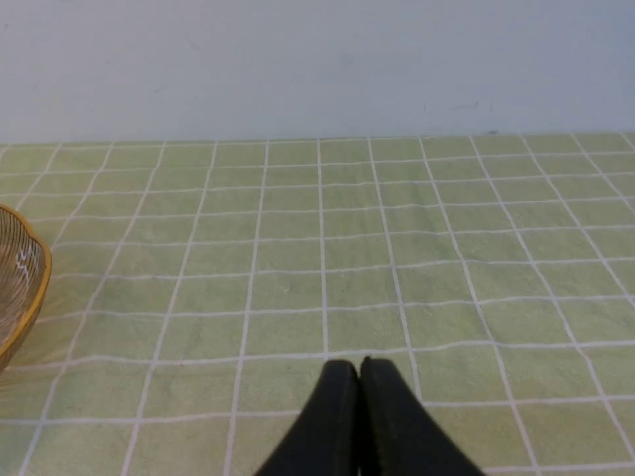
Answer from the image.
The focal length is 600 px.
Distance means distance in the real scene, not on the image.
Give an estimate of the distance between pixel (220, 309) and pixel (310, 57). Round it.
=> Around 0.25 meters, point to point.
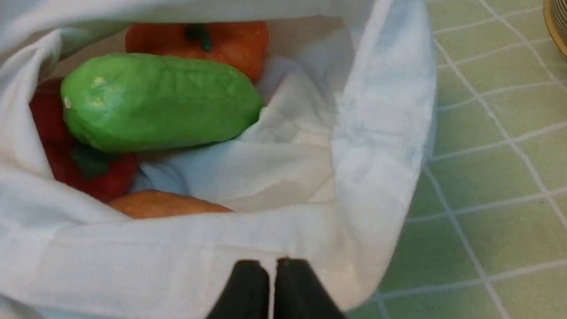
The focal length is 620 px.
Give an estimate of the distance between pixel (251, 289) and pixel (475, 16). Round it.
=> Around 0.37 meters, point to point.
